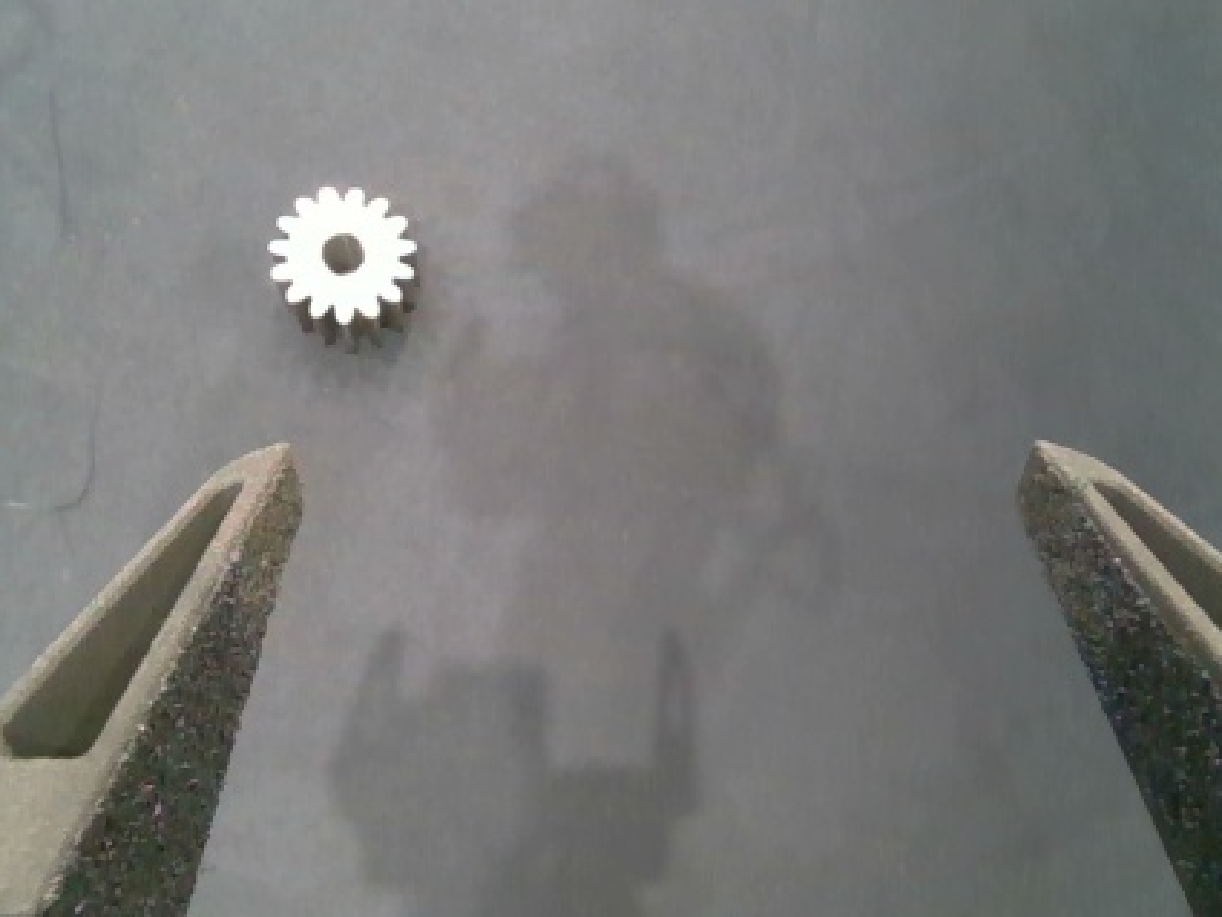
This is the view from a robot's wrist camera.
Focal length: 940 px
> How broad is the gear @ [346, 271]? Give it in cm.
Looks like 4.8 centimeters.
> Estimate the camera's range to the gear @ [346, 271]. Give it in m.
It's 0.344 meters away.
